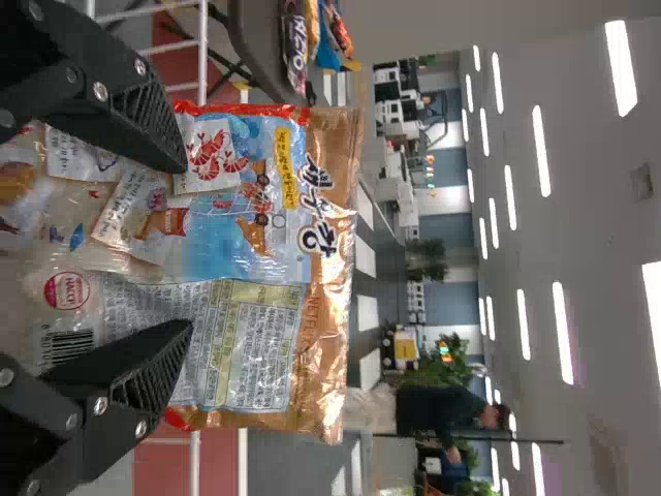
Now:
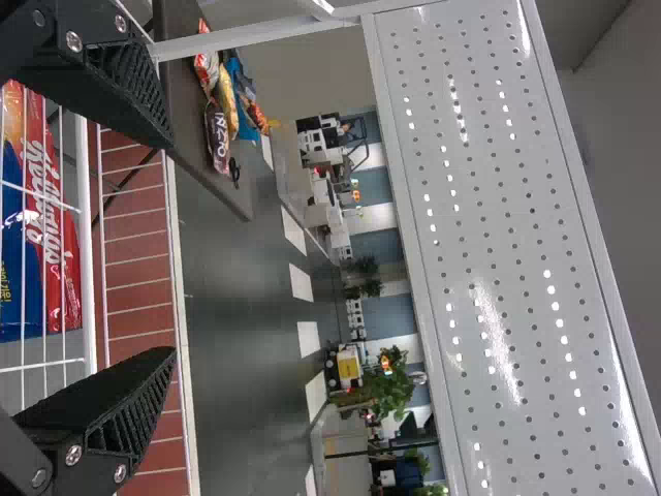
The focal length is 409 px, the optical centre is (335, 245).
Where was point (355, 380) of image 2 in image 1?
[411, 363]
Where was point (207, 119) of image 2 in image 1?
[284, 21]
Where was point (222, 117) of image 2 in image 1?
[302, 22]
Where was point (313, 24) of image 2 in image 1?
out of view
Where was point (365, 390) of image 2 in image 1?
[420, 373]
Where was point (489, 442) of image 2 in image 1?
out of view
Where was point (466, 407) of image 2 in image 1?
out of view
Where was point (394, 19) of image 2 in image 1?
out of view
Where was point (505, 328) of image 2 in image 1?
out of view
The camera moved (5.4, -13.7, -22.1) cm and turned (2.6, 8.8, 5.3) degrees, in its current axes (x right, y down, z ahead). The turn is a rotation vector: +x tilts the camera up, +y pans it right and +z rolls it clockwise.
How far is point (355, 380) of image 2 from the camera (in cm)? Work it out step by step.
Same point in image 1: (411, 363)
Lens distortion: small
Without the rotation = (411, 363) rotated by (-2.6, -8.8, -5.3) degrees = (359, 376)
Parallax in x = 359 - 355 = 4 px, too small to triangulate
Depth by eye ~ 686.0 cm
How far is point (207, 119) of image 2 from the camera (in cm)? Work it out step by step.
Same point in image 1: (284, 21)
Lens distortion: small
Without the rotation = (284, 21) rotated by (-2.6, -8.8, -5.3) degrees = (200, 46)
Parallax in y = 46 - 119 = -73 px
Pixels from centre = 46 - 245 = -199 px
Depth = (focal length * move down - pixels from centre * move ahead) / parallax = (409 * (-13.7) - (-199) * (-22.1)) / (-73) = (-5603.3 - 4397.9) / (-73) = -10001.2 / (-73) = 137.0 cm
